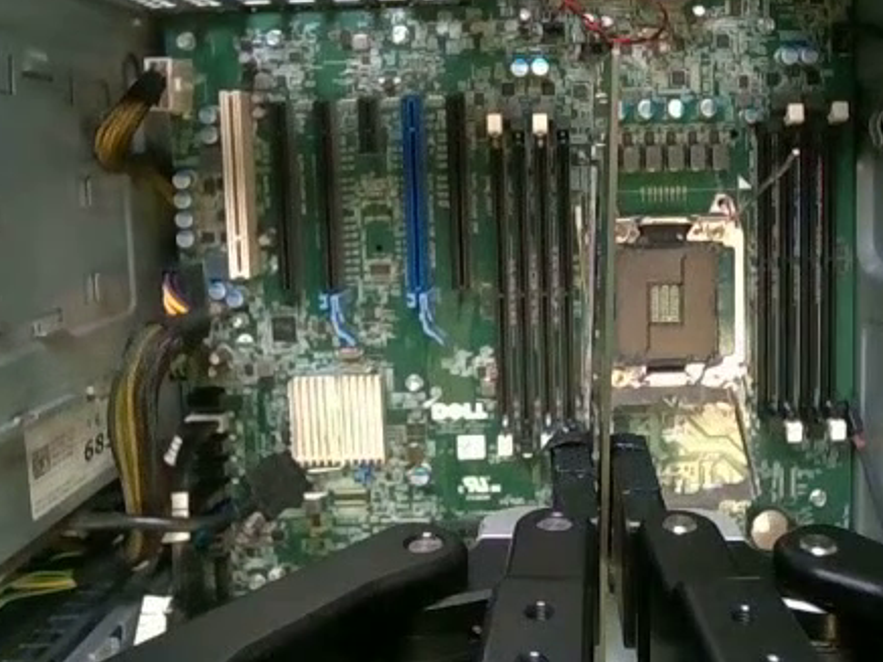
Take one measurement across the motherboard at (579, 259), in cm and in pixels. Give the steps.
Physical span ~ 30.4 cm
Endpoints: (209, 301), (851, 229)
Span in pixels = sqrt((851 - 209)**2 + (301 - 229)**2) = 646 px
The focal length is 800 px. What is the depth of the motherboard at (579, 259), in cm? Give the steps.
Depth = focal length * physical span / span in pixels = 800 * 30.4 / 646 = 37.6 cm
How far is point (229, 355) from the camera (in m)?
0.380
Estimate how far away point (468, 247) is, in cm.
37.3
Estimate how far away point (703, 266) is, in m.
0.376
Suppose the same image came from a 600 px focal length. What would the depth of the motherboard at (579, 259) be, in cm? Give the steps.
Depth = focal length * physical span / span in pixels = 600 * 30.4 / 646 = 28.2 cm
